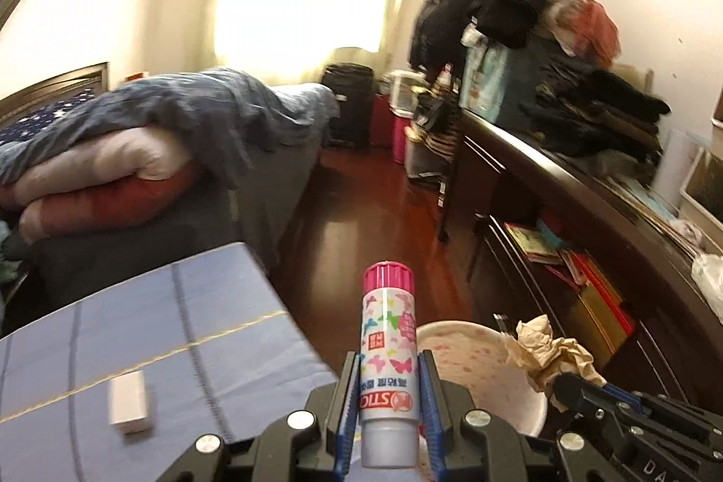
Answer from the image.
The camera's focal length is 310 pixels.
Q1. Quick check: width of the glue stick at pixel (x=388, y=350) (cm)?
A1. 2

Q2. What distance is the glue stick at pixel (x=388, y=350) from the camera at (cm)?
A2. 11

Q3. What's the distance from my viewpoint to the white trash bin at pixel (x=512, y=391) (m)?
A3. 0.43

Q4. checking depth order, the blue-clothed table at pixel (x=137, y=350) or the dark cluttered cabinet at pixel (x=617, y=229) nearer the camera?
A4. blue-clothed table

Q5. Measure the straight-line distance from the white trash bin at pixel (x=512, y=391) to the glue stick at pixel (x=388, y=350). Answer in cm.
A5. 40

